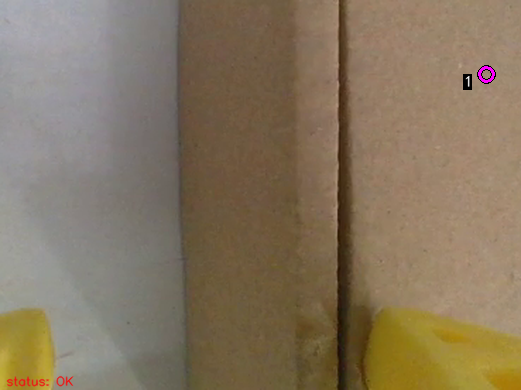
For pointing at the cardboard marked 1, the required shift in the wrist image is up.
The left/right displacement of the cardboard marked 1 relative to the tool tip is 4.8cm to the right.
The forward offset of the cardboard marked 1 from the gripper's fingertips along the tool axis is 2.3cm.
